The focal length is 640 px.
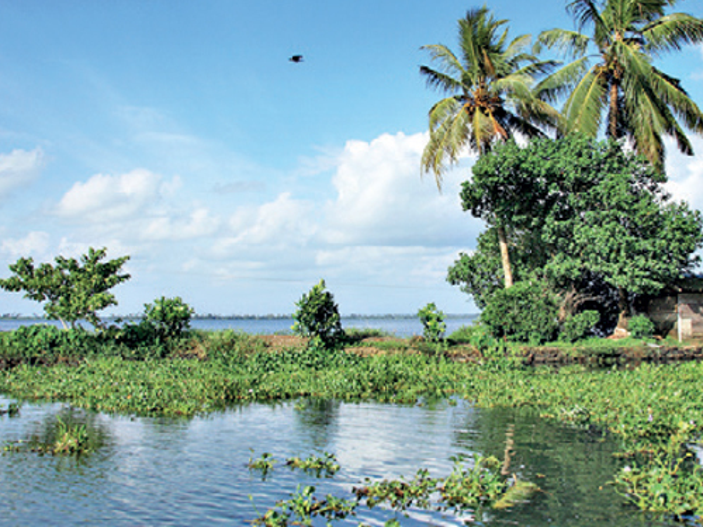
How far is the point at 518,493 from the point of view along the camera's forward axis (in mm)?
8367

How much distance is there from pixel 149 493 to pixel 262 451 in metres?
2.54

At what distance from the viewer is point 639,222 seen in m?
27.9

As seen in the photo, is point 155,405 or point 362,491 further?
point 155,405

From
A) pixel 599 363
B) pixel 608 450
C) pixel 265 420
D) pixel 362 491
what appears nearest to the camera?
pixel 362 491

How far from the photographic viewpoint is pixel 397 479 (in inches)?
344

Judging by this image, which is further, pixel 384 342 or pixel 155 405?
pixel 384 342

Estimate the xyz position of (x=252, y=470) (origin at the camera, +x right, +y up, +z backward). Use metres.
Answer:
(-1.50, -3.13, -9.77)

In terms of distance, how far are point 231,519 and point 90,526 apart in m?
1.57

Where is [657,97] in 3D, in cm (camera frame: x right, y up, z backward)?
(1430, 776, -2975)

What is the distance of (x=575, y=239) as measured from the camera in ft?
93.6

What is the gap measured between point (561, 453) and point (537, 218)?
20497 millimetres

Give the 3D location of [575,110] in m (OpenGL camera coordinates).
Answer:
(10.70, 7.30, -30.44)

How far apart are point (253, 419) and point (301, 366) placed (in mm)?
7605

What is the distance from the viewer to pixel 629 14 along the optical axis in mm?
29769

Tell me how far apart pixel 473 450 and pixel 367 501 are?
334cm

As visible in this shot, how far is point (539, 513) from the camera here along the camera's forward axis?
304 inches

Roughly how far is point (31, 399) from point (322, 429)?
27.4 feet

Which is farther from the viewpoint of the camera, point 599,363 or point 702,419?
point 599,363

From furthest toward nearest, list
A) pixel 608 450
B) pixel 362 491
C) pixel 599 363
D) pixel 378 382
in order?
pixel 599 363 → pixel 378 382 → pixel 608 450 → pixel 362 491

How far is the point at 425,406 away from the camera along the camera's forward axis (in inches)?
616

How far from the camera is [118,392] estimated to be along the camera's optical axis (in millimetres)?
16451

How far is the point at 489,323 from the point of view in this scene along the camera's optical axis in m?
28.8
